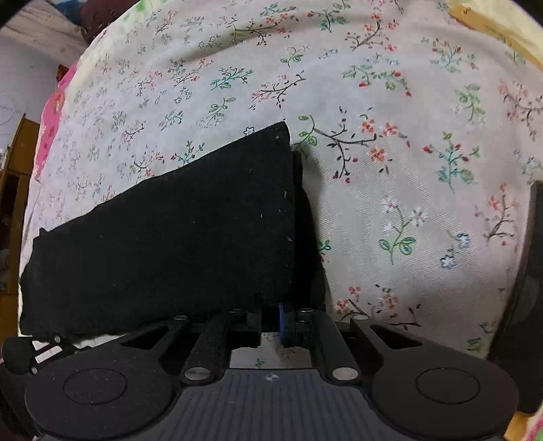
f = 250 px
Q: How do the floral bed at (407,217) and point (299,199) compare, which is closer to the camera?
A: the floral bed at (407,217)
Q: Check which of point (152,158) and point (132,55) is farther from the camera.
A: point (132,55)
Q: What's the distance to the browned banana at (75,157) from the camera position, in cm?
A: browned banana not found
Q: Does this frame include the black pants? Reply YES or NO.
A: YES
